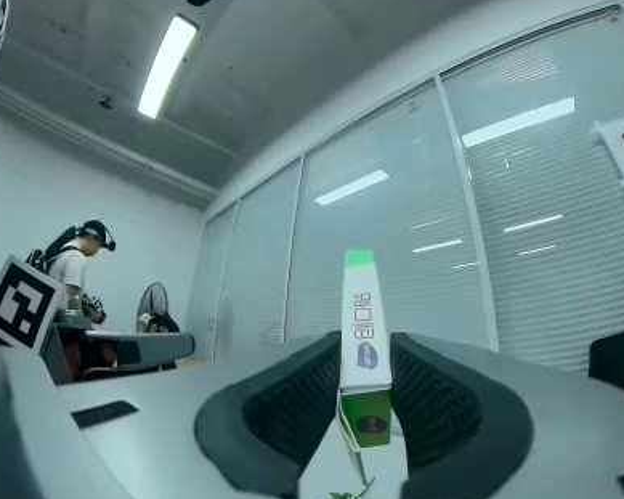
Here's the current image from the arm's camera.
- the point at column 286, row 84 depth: 2.66 m.
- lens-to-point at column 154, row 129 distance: 3.47 m.
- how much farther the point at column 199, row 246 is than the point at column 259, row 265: 1.71 m.
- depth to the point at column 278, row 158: 2.36 m.
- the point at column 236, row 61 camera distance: 2.43 m.
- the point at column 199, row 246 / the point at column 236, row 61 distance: 2.66 m.
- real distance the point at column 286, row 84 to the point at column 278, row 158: 1.19 m.
